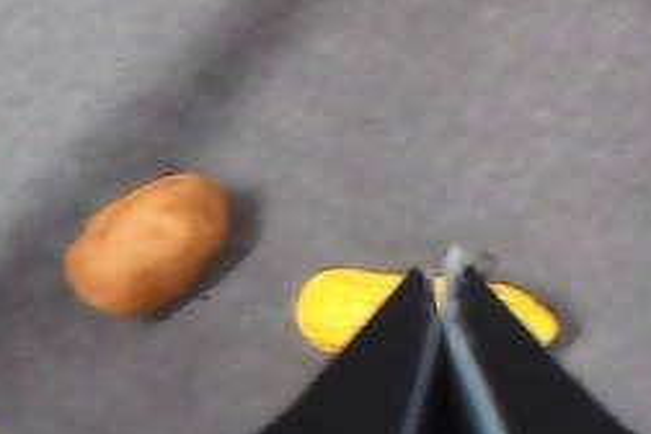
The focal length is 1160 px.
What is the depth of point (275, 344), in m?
0.62
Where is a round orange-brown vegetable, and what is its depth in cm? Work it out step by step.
Location: (143, 254)
Edges: (76, 289), (228, 202)
Size in pixels = √((228 − 76)² + (289 − 202)²) = 175 px
Actual size ≈ 9.3 cm
Distance = focal length × actual size / size in pixels = 1160 × 9.3 / 175 = 61.6 cm
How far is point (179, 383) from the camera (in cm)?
62.4
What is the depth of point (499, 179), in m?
0.65
